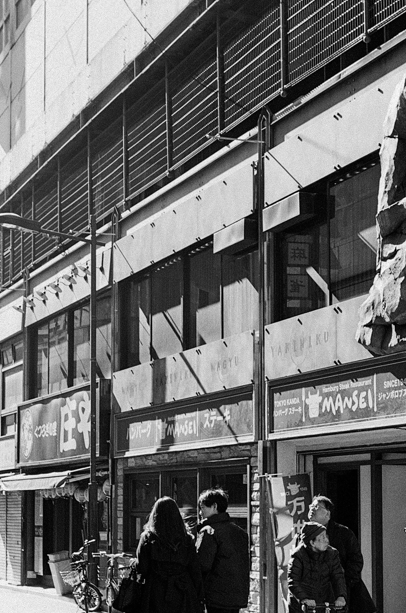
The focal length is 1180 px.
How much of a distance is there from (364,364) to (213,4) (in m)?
7.85

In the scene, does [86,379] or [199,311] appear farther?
[86,379]

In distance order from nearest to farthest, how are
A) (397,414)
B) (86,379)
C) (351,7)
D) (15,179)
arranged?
(397,414)
(351,7)
(86,379)
(15,179)

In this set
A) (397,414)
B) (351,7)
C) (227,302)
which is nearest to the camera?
(397,414)

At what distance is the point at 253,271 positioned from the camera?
18.2 meters

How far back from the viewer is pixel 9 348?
1319 inches

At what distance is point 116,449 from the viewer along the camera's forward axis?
23256 millimetres

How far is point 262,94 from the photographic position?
18.5m

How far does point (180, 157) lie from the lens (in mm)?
21530

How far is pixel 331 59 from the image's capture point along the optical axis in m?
16.1

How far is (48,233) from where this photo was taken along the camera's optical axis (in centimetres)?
2435

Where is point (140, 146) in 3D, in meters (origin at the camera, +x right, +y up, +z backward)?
(-1.25, 3.18, -23.87)

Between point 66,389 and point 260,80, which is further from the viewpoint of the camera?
point 66,389

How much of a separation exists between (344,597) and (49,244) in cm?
2024

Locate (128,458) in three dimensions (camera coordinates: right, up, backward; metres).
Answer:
(-1.45, -2.93, -22.65)

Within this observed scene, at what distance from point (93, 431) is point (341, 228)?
26.6ft

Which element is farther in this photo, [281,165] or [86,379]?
[86,379]

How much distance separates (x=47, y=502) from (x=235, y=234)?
13.2 meters

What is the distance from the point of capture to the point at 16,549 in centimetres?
3113

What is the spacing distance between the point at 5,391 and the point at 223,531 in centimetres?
2402

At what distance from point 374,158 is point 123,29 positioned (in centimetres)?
1102

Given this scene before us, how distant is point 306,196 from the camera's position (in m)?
16.3

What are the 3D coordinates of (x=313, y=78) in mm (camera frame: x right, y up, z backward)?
(1571, 3234, -17137)
